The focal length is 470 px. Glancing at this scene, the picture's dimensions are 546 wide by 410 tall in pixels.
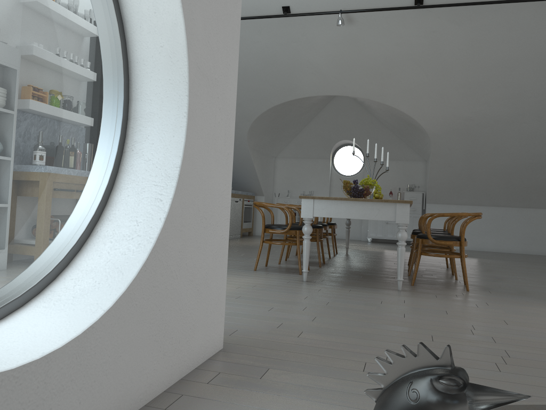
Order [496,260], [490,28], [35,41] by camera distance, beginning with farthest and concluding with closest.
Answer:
[35,41]
[496,260]
[490,28]

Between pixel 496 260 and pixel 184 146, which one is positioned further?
pixel 496 260

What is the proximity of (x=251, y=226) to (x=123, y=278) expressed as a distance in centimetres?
910

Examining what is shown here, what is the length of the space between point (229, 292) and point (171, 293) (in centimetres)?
200

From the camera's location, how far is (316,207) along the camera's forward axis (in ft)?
14.4

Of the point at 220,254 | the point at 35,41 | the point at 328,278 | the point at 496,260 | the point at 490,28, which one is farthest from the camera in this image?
the point at 35,41

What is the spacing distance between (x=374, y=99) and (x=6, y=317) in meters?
7.40

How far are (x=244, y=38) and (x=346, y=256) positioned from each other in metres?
3.81

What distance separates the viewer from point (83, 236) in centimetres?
165

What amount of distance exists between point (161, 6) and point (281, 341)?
1663 mm

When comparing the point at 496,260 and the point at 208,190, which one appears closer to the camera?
the point at 208,190

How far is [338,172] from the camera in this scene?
11345mm

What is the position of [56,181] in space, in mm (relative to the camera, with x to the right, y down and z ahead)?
(-15337, -677, 33527)

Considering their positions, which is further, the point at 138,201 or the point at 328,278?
the point at 328,278

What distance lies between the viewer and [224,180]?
2.19 meters

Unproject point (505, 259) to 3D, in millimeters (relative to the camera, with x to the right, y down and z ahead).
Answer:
(3912, 1151, 7962)

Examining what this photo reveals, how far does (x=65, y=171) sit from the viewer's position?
3368 cm

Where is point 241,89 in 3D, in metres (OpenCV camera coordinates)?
(-0.57, -1.81, 8.49)

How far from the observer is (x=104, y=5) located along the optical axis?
16121mm

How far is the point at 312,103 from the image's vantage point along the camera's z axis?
30.9 ft

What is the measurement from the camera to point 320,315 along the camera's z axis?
3.04 m

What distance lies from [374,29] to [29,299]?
21.7ft

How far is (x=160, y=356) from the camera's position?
1673mm
